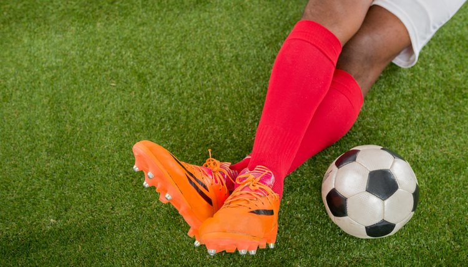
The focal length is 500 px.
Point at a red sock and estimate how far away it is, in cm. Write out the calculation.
Location: (293, 97)
Endpoints: (273, 190), (319, 24)
Span in the image = sqrt((319 - 273)^2 + (190 - 24)^2) = 172 px
Physical span ≈ 39.0 cm
Distance from the camera = focal length * physical span / span in the image = 500 * 39.0 / 172 = 113.4 cm
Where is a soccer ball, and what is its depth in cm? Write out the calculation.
Location: (369, 192)
Endpoints: (322, 184), (418, 198)
Span in the image = sqrt((418 - 322)^2 + (198 - 184)^2) = 97 px
Physical span ≈ 23.0 cm
Distance from the camera = focal length * physical span / span in the image = 500 * 23.0 / 97 = 118.6 cm
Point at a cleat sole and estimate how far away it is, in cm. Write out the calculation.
Location: (165, 186)
Endpoints: (135, 143), (199, 239)
Span in the image = sqrt((199 - 135)^2 + (239 - 143)^2) = 115 px
Physical span ≈ 23.6 cm
Distance from the camera = focal length * physical span / span in the image = 500 * 23.6 / 115 = 102.6 cm
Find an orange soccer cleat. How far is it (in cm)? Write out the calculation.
Location: (184, 183)
Endpoints: (133, 149), (220, 206)
Span in the image = sqrt((220 - 133)^2 + (206 - 149)^2) = 104 px
Physical span ≈ 21.8 cm
Distance from the camera = focal length * physical span / span in the image = 500 * 21.8 / 104 = 104.8 cm
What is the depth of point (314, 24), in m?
1.17
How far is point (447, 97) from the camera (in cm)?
149.2
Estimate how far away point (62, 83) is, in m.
1.54
